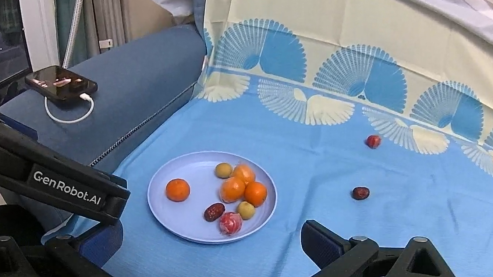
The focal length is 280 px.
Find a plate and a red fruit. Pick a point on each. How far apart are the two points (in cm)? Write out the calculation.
Plate: pixel (182, 219), depth ~ 39.7 cm
Red fruit: pixel (231, 222), depth ~ 36.3 cm
Offset across the image ~ 7.0 cm
Depth offset = 39.7 - 36.3 = 3.4 cm
Total distance = sqrt(offset across the image**2 + depth offset**2) = sqrt(7.0**2 + 3.4**2) = 7.8 cm
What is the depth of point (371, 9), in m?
0.558
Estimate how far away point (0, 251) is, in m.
0.070
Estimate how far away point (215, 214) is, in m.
0.389
